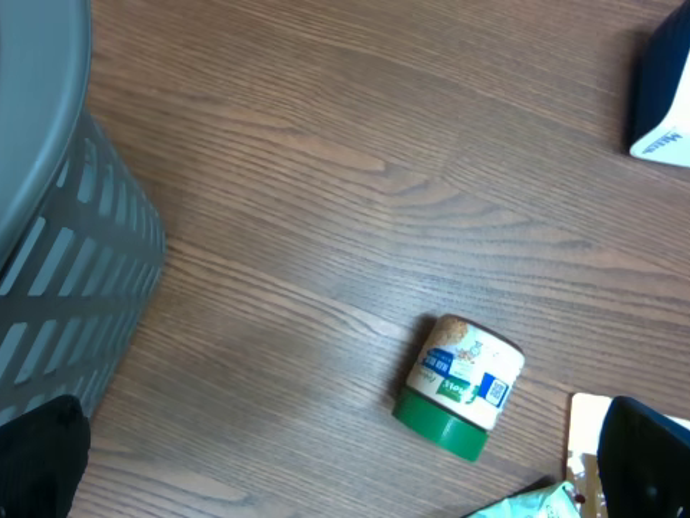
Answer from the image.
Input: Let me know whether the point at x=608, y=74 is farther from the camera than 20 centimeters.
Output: Yes.
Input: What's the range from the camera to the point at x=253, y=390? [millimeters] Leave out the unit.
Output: 360
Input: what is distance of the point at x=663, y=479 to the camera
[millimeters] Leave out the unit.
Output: 74
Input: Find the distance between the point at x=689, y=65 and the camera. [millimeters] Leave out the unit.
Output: 350
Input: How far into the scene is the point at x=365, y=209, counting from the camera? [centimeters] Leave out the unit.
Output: 38.6
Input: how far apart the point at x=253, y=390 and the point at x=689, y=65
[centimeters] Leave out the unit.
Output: 40.4
